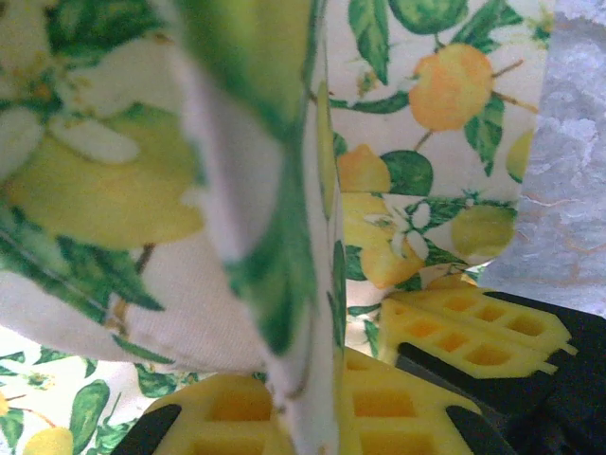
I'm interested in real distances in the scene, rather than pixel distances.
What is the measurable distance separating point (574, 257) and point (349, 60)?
11.6 centimetres

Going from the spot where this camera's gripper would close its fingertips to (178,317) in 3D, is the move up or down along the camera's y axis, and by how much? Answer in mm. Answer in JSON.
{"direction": "up", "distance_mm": 22}

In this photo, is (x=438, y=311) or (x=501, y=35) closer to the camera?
(x=501, y=35)

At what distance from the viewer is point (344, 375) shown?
0.07 metres

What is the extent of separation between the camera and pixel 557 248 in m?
0.14

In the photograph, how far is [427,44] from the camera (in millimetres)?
107

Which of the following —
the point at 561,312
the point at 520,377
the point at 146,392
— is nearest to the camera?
the point at 520,377

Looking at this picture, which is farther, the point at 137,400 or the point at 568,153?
the point at 137,400

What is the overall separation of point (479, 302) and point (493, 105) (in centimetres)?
6.4

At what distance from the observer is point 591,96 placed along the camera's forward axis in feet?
0.38

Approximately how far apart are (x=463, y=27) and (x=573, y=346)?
0.09 m

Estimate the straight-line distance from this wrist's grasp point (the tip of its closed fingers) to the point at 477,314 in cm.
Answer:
6.2

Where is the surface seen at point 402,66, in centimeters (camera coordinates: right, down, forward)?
(2.8, -4.8, 11.0)

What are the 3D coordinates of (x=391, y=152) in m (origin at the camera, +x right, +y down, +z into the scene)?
(0.027, -0.024, 0.119)

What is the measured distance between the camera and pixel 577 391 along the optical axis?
0.267 feet

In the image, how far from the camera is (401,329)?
0.12 metres

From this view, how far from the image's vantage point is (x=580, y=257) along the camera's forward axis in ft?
0.47

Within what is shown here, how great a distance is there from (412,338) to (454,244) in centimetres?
3.5

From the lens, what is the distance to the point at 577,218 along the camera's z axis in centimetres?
13.6

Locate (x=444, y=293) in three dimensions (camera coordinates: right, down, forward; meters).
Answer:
(0.051, 0.024, 0.137)

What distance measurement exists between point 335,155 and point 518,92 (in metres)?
0.06

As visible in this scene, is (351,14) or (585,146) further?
(585,146)

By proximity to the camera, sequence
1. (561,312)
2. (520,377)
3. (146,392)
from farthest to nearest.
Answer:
(146,392), (561,312), (520,377)

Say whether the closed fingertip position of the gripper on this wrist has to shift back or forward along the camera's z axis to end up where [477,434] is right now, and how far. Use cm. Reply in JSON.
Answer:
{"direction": "back", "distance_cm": 3.8}

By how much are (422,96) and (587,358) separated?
8.3 cm

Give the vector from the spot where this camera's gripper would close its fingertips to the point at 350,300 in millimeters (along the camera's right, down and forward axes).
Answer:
(15, -7, 52)

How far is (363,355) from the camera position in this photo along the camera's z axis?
0.08 metres
